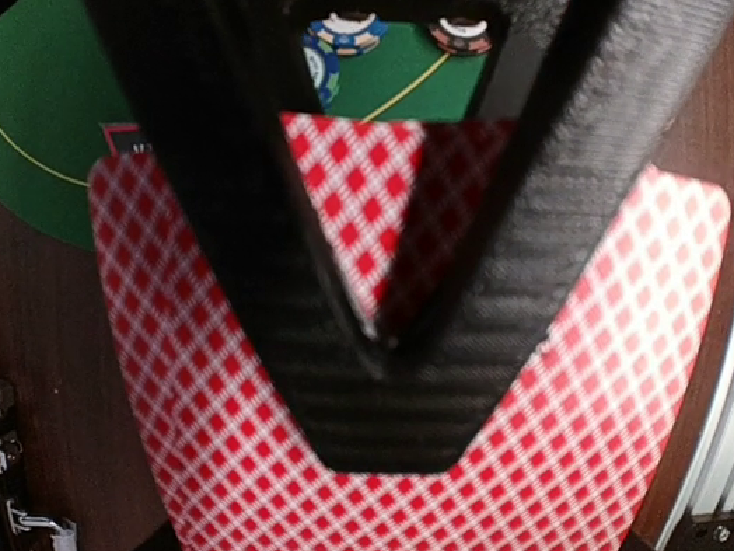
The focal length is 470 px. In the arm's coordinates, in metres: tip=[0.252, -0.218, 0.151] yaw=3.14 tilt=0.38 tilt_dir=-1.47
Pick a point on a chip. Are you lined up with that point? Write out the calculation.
Chip: at (458, 35)
Going straight down, the gripper lands at: (406, 337)
Error right in the image ≈ 0.026 m
Error up in the image ≈ 0.148 m
Image right, in the arm's axes = (cos(yaw), sin(yaw)) = (cos(3.14), sin(3.14)) = (-1.000, 0.002)
Image up, in the arm's axes = (-sin(yaw), cos(yaw)) = (-0.002, -1.000)
Move = error right × image right + error up × image up = 0.026 × (-1.000, 0.002) + 0.148 × (-0.002, -1.000) = (-0.026, -0.148) m
Target = tip + move = (0.252, -0.218) + (-0.026, -0.148) = (0.226, -0.366) m
Length of the move = √((-0.026)² + (-0.148)²) = 0.150 m
Lined up (within 0.02 m)? 0.150 ≥ 0.02, so no
